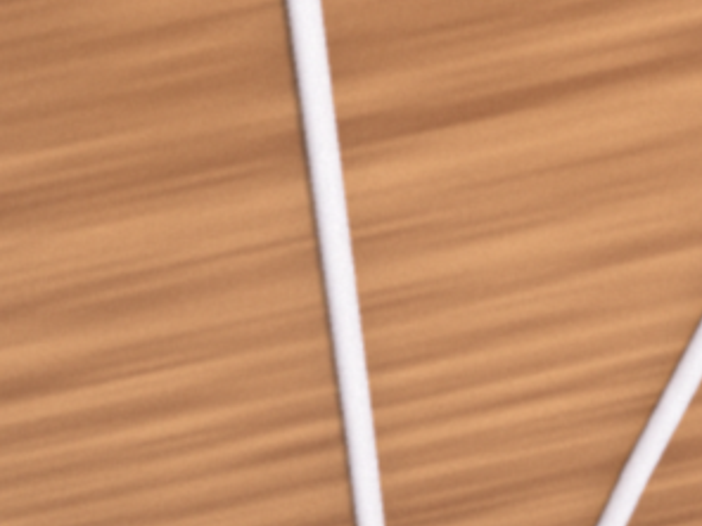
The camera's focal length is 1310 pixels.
> Checking: how far is the point at (x=684, y=3) from my camera right now?
The image puts the point at (x=684, y=3) at a depth of 13.4 centimeters.
> Distance of the point at (x=233, y=98) from the lens?
The range from the camera to the point at (x=233, y=98) is 13.9 centimeters.
> the depth at the point at (x=442, y=321)?
From the look of it, the point at (x=442, y=321) is 15.1 centimeters from the camera.
> how far is it the point at (x=496, y=325) to the point at (x=150, y=55)
The 3D distance between the point at (x=496, y=325) and the point at (x=150, y=55) comes to 4.8 centimeters.
> What's the camera's distance to the point at (x=598, y=200)?
From the lens, the point at (x=598, y=200) is about 14.4 centimeters away.
> distance the point at (x=598, y=200) and the point at (x=233, y=98)
Straight-line distance, the point at (x=598, y=200) to the point at (x=233, y=98): 4.1 centimeters.
> How far back from the lens is the point at (x=150, y=55)?
Measured from the camera, the point at (x=150, y=55) is 13.7 centimeters away.
